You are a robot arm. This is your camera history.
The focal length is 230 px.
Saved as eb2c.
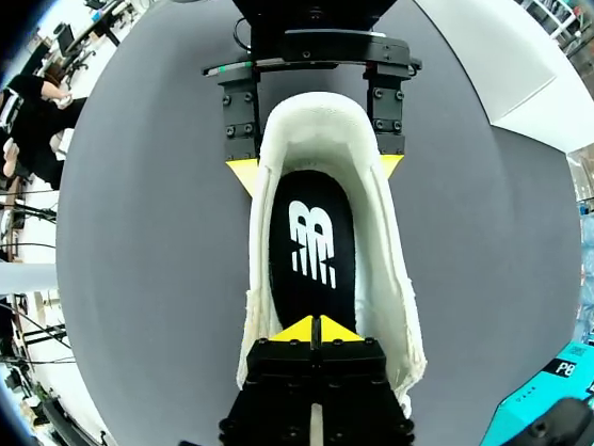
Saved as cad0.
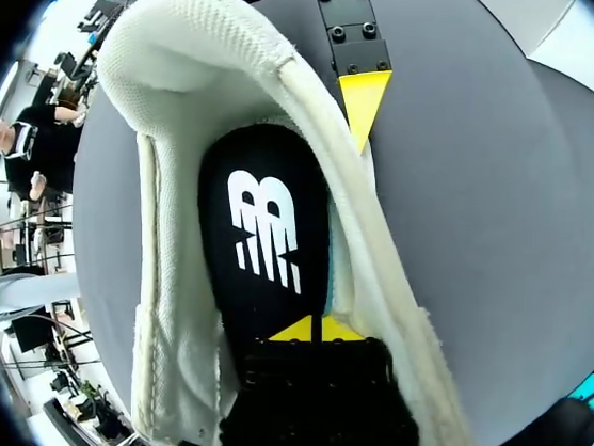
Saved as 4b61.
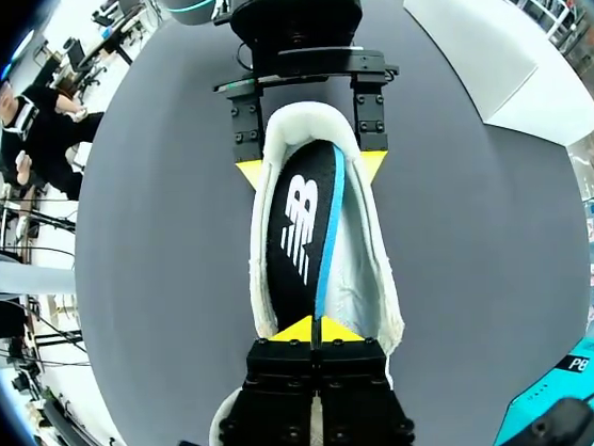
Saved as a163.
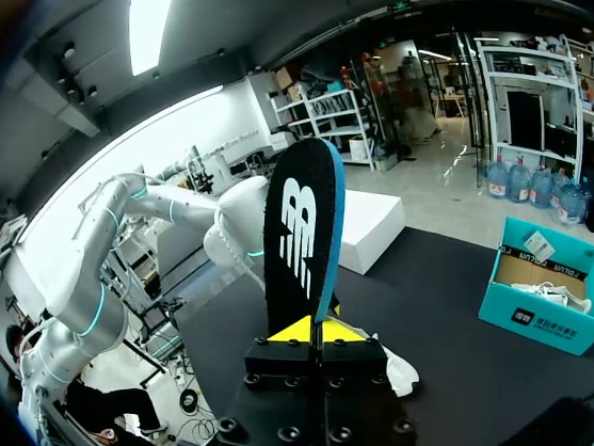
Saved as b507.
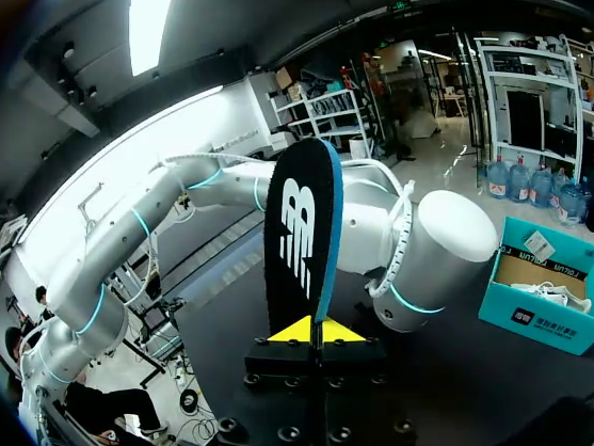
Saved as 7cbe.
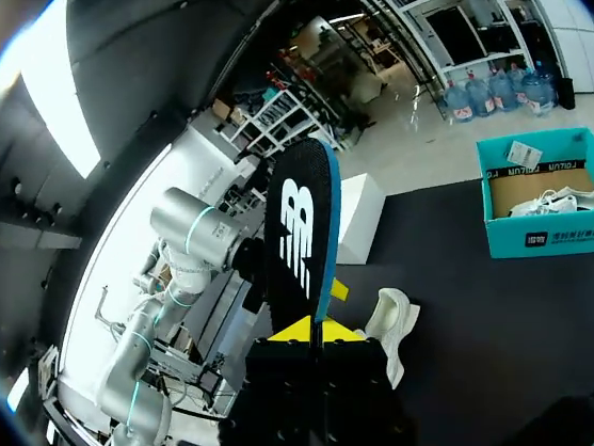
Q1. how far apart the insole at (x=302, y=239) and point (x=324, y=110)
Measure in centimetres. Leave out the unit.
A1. 365.0

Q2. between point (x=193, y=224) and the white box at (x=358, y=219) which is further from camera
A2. white box at (x=358, y=219)

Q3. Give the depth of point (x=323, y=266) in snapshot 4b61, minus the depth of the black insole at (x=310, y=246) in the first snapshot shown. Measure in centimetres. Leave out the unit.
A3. -3.7

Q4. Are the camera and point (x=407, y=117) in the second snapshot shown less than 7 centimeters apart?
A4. No.

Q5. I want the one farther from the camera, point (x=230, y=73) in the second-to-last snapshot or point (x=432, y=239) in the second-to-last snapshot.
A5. point (x=230, y=73) in the second-to-last snapshot

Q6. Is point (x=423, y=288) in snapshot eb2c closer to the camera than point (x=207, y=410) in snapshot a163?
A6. Yes.

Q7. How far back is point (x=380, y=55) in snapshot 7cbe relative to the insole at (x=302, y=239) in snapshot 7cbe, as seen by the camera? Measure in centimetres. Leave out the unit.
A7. 448.4

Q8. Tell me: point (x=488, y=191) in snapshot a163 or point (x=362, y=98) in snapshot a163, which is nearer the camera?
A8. point (x=488, y=191) in snapshot a163

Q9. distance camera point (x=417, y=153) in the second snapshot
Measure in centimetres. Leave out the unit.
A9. 11.6

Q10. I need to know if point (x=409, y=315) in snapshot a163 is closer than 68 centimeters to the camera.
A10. Yes.

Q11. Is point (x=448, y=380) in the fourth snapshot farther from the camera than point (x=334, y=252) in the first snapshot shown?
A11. Yes.

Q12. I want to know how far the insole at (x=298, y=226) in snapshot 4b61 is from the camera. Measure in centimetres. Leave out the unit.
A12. 11.6

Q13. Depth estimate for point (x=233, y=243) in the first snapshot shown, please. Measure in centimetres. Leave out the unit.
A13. 18.7

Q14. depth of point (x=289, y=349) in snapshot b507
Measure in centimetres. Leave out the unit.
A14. 7.8

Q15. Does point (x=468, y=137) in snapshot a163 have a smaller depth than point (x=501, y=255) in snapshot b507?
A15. No.

